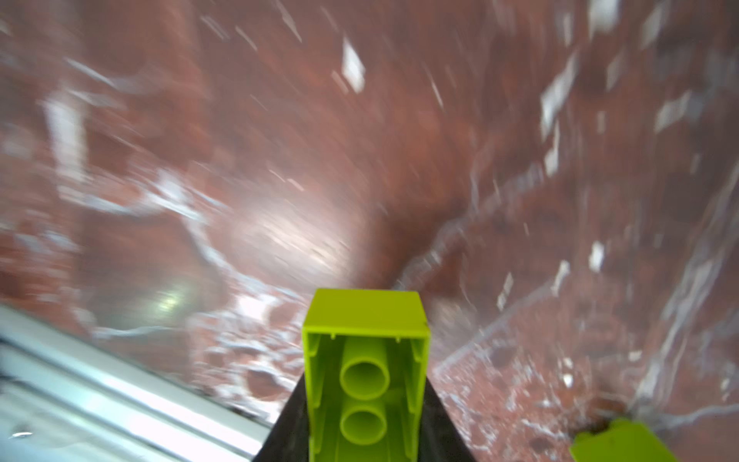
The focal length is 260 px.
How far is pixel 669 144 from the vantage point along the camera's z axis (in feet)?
0.296

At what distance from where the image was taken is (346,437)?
74mm

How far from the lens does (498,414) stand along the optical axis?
127mm

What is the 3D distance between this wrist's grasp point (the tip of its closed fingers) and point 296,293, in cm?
5.0

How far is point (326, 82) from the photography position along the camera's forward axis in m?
0.102

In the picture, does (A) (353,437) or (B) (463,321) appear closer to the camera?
(A) (353,437)

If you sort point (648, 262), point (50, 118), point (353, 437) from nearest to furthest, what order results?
point (353, 437)
point (648, 262)
point (50, 118)

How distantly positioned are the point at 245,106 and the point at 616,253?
0.520 feet

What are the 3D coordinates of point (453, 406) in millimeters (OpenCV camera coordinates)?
(47, 81, 130)

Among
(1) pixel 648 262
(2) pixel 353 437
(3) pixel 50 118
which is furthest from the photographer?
(3) pixel 50 118

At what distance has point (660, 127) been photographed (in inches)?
3.52

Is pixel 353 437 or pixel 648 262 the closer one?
pixel 353 437

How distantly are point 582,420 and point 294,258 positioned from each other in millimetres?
153

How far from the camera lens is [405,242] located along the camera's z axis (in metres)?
0.113

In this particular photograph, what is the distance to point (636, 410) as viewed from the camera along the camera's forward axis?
0.383ft

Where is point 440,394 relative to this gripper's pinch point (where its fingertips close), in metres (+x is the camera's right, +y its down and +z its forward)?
(0.041, 0.025, 0.035)

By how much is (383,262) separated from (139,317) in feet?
0.465

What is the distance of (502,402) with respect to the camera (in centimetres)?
12.5

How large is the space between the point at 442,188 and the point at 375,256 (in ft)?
0.130

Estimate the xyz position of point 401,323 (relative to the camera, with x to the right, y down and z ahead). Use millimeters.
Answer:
(11, 22, 66)

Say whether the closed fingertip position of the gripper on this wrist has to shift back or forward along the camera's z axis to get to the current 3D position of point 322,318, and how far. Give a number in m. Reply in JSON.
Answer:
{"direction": "back", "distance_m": 0.028}

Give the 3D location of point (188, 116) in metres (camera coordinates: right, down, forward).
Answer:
(-0.074, -0.047, 0.114)

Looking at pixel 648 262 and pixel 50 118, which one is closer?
pixel 648 262

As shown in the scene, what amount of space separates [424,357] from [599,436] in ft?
0.392

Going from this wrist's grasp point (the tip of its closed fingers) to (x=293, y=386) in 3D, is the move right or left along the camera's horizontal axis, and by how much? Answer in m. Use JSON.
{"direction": "left", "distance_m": 0.035}

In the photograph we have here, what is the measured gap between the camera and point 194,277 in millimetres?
135

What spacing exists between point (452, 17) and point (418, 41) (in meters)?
0.012
